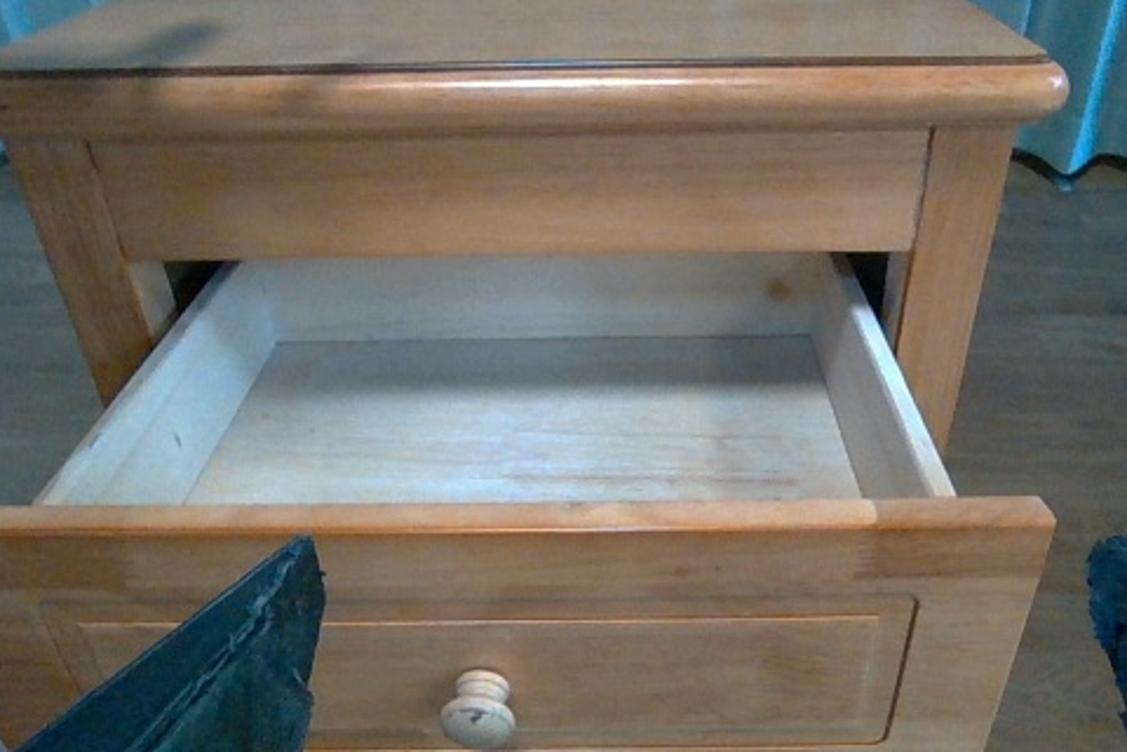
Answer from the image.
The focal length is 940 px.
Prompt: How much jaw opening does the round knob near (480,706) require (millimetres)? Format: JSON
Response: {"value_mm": 22}

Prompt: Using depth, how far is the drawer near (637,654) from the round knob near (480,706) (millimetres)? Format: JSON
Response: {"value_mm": 55}

